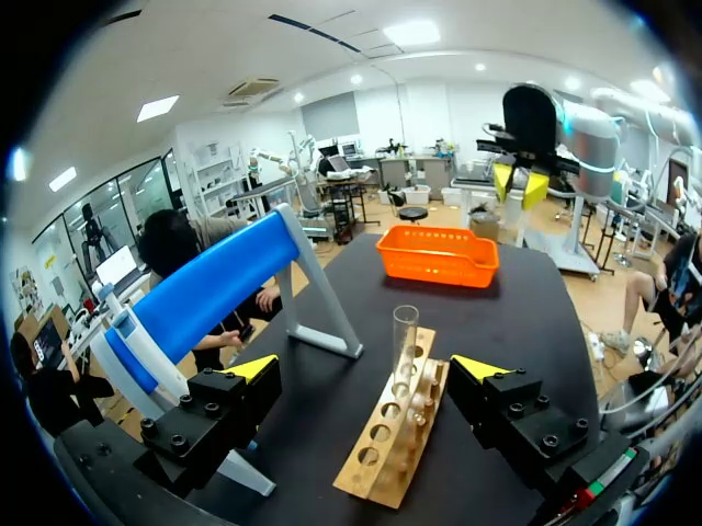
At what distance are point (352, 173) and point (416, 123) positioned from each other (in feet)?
10.344

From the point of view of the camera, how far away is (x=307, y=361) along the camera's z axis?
0.402 m

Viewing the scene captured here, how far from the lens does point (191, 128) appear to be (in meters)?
2.853

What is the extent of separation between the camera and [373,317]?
0.481m

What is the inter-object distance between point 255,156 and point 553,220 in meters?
4.227

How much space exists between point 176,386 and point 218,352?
92.5 centimetres

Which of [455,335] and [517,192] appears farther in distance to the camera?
[517,192]

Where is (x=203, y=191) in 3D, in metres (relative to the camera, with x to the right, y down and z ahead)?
(-2.995, -1.563, 3.457)

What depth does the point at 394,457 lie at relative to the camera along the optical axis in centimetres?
22.6

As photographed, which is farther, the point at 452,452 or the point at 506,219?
the point at 506,219

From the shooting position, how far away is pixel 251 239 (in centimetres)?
25.0

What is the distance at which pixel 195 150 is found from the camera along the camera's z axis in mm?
3106

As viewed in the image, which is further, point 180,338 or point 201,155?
point 201,155

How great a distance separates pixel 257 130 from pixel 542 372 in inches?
232.67

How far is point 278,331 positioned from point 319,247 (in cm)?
227.2

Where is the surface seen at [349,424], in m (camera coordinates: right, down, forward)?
(-0.018, 0.220, 0.288)

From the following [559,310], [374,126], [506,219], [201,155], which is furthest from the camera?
[374,126]

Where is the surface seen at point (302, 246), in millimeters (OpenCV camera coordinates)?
(-81, -38, 309)

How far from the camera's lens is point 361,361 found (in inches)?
15.33

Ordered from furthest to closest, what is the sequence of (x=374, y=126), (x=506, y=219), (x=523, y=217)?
(x=374, y=126) → (x=506, y=219) → (x=523, y=217)

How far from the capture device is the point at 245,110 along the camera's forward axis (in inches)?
141.57

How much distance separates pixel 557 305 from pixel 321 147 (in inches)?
248.21

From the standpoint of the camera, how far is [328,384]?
0.355 m
